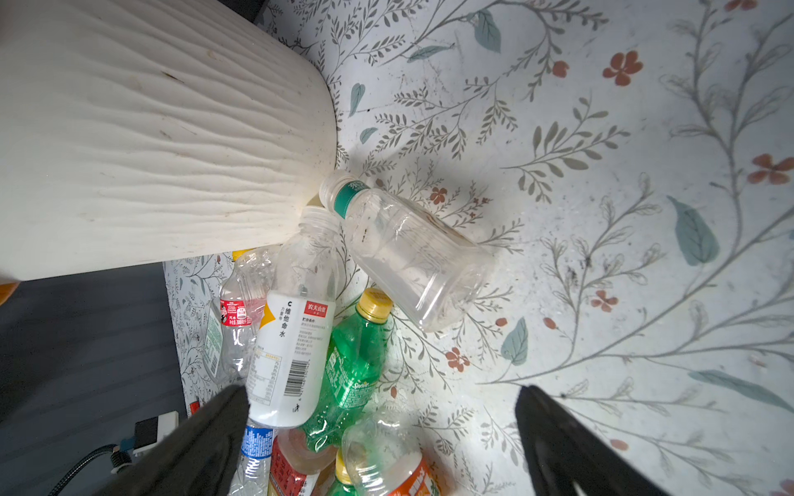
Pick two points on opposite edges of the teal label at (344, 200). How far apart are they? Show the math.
Real span ≈ 3.3 cm
Edge pixels: (336, 212), (360, 181)
Span in the image = √((360 - 336)² + (212 - 181)²) = 39 px
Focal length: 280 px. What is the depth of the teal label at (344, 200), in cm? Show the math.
Depth = focal length · real span / span in the image = 280 · 3.3 / 39 = 23.7 cm
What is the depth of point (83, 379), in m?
0.60
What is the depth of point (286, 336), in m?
0.24
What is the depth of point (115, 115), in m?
0.16
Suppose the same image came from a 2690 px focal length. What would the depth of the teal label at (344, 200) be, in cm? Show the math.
Depth = focal length · real span / span in the image = 2690 · 3.3 / 39 = 227.6 cm
